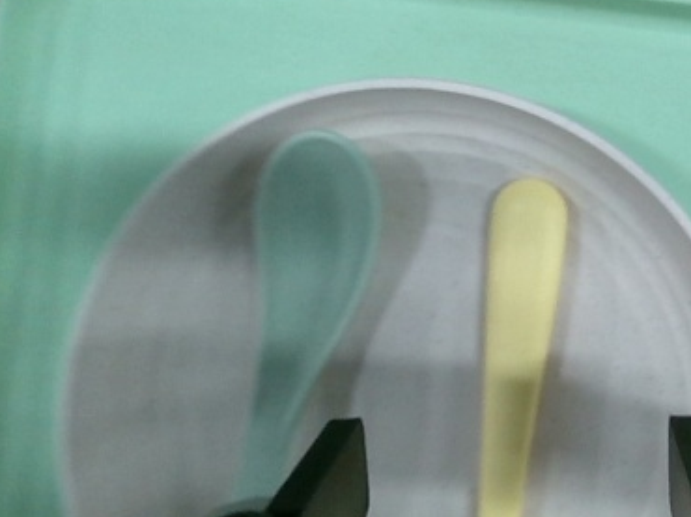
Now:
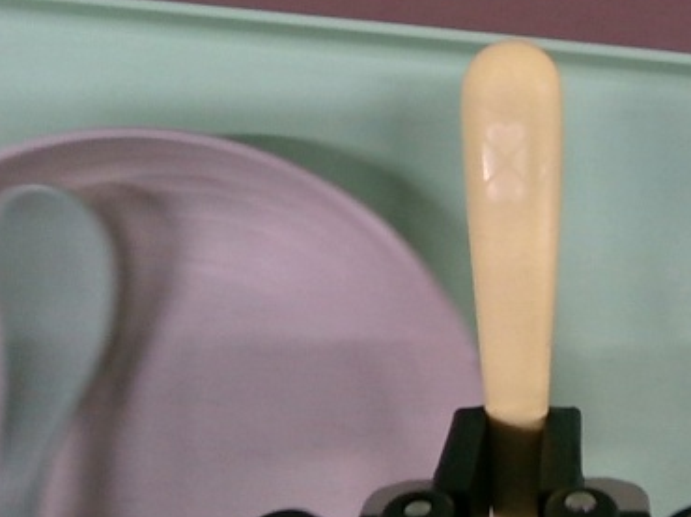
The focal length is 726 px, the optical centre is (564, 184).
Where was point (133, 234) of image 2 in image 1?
[394, 188]
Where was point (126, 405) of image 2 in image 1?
[372, 359]
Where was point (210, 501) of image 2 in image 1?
[444, 462]
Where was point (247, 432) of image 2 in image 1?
[486, 394]
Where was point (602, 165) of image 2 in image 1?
out of view
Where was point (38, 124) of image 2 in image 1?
[309, 81]
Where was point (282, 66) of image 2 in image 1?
[544, 32]
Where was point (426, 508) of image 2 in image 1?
on the gripper
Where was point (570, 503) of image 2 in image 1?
on the gripper
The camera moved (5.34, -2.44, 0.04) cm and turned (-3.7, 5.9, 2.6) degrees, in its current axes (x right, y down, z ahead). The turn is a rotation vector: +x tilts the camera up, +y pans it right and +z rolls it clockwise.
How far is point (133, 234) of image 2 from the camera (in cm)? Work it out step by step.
Same point in image 1: (394, 188)
Lens distortion: small
With the camera's turn undone = (394, 188) rotated by (3.7, -5.9, -2.6) degrees = (312, 150)
Disparity in x = 312 - 133 = 179 px
Pixels from centre = 312 - 564 = -252 px
Depth = (focal length * move right - pixels from centre * move ahead) / disparity = (726 * 5.34 - (-252) * 0.04) / 179 = (3876.84 - (-10.08)) / 179 = 3886.92 / 179 = 21.7 cm
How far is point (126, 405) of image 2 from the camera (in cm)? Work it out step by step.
Same point in image 1: (372, 359)
Lens distortion: small
With the camera's turn undone = (372, 359) rotated by (3.7, -5.9, -2.6) degrees = (300, 325)
Disparity in x = 300 - 126 = 174 px
Pixels from centre = 300 - 564 = -264 px
Depth = (focal length * move right - pixels from centre * move ahead) / disparity = (726 * 5.34 - (-264) * 0.04) / 174 = (3876.84 - (-10.56)) / 174 = 3887.4 / 174 = 22.3 cm
